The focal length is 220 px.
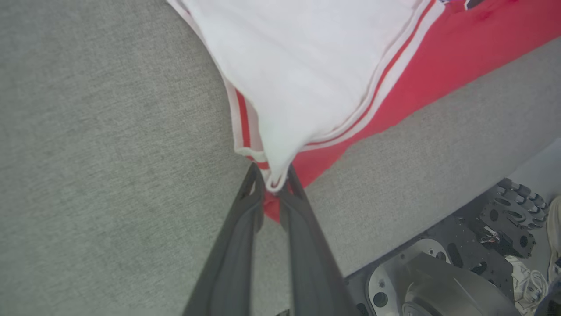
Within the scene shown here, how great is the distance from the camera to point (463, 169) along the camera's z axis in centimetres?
18.9

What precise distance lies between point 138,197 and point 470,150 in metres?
0.27

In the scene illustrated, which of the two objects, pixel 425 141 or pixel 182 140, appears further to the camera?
pixel 425 141

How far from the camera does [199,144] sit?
0.468 feet

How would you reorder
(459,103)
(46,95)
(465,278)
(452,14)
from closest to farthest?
(46,95), (452,14), (459,103), (465,278)

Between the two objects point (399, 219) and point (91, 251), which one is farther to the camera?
point (399, 219)

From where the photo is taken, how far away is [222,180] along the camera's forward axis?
14.6cm

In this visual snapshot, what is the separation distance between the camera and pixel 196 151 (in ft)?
0.47

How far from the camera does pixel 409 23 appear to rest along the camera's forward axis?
0.15 metres

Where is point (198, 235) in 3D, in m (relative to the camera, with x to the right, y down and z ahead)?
(-0.055, 0.057, 0.143)

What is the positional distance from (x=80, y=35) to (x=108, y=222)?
0.12 meters

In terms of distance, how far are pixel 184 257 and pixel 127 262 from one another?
3.6 cm

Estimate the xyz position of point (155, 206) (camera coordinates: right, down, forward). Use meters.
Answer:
(-0.081, 0.037, 0.138)

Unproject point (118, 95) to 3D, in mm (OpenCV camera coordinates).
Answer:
(-103, -35, 135)

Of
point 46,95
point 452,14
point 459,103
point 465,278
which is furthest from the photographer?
point 465,278

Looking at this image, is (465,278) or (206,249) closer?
(206,249)

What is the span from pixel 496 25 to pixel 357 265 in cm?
22.8

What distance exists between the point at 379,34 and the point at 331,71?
4.9 cm

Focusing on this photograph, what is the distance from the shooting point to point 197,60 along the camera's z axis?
14.4cm

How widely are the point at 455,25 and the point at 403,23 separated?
4.6cm

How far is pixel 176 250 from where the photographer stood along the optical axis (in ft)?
0.46

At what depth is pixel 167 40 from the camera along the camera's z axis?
14.1cm

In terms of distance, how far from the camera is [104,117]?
0.13 meters
